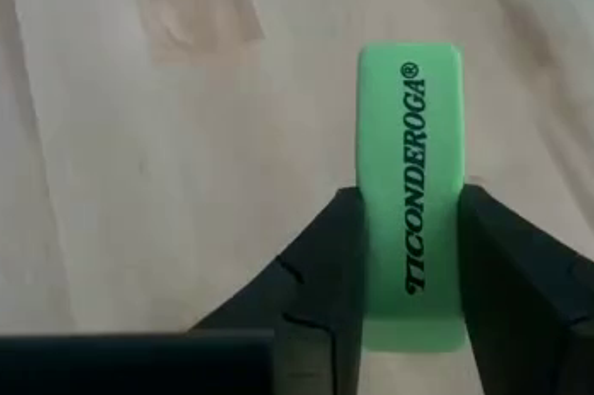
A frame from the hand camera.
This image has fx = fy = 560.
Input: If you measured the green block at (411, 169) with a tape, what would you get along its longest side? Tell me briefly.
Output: Best guess, 5.9 cm.
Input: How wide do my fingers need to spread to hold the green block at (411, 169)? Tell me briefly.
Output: I'd estimate 1.8 cm.
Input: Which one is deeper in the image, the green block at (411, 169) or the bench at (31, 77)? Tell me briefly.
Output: That's the bench.
